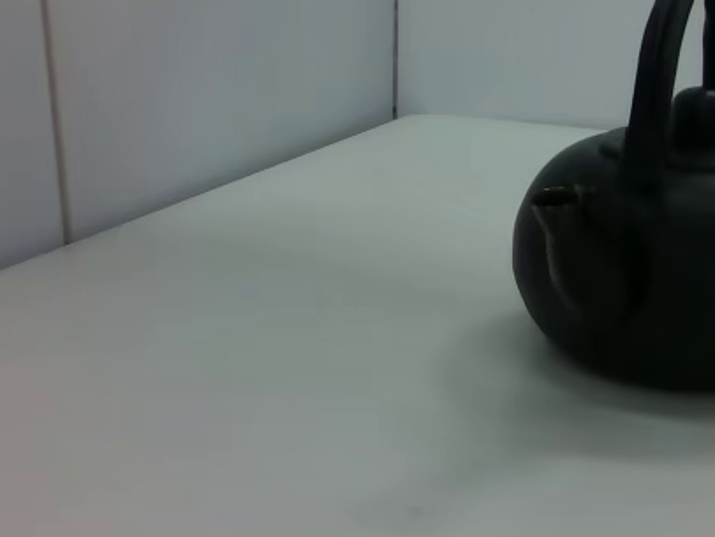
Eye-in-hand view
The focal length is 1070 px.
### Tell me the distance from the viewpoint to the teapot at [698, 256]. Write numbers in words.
thirty-seven centimetres

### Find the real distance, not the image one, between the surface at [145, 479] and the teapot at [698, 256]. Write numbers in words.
twenty centimetres

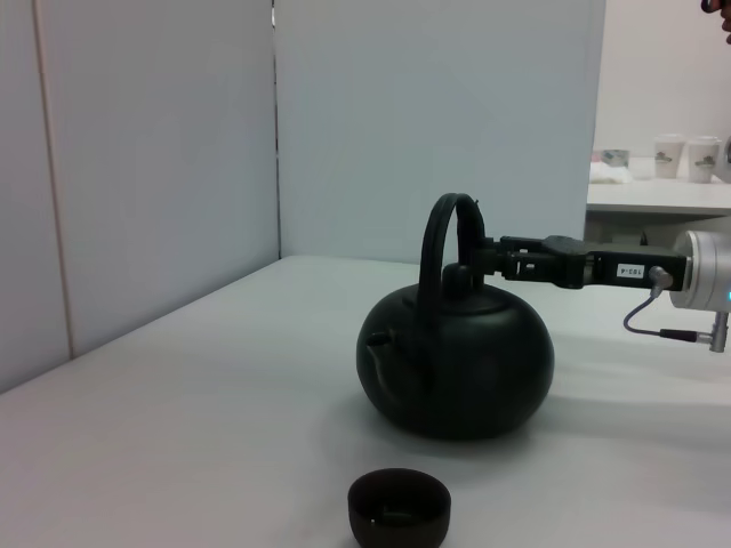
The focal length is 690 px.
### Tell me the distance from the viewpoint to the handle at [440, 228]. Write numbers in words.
forty-three centimetres

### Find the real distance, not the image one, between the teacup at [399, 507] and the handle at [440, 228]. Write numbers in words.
seventeen centimetres

